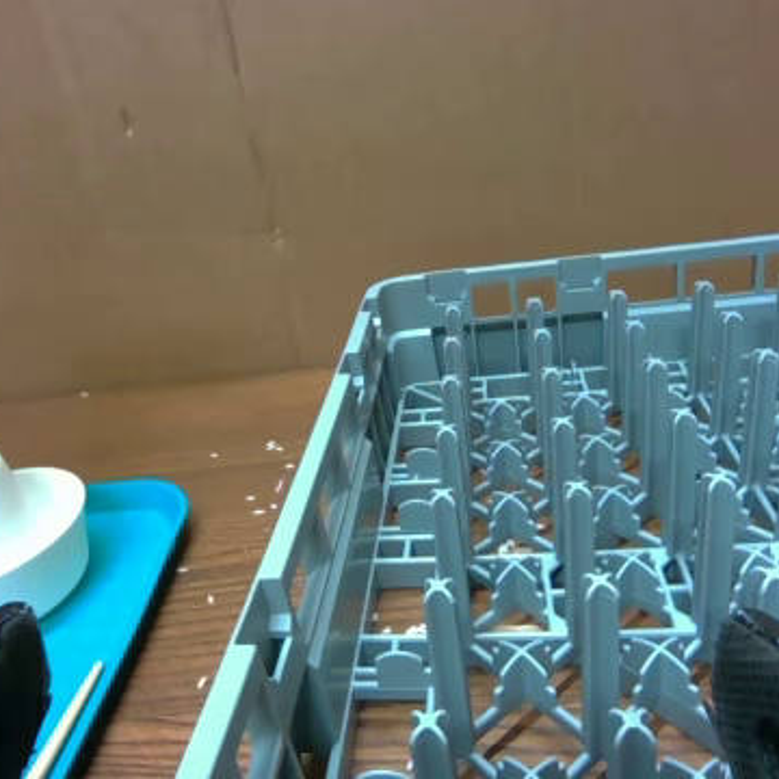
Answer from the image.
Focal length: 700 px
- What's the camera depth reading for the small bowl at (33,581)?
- The camera is 14 inches from the small bowl at (33,581).
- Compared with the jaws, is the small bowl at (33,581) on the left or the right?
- Left, judging by the image.
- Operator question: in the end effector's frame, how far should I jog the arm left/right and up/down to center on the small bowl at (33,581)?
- Aligning the claw with the small bowl at (33,581) in the gripper frame takes 7 inches to the left and 7 inches down.
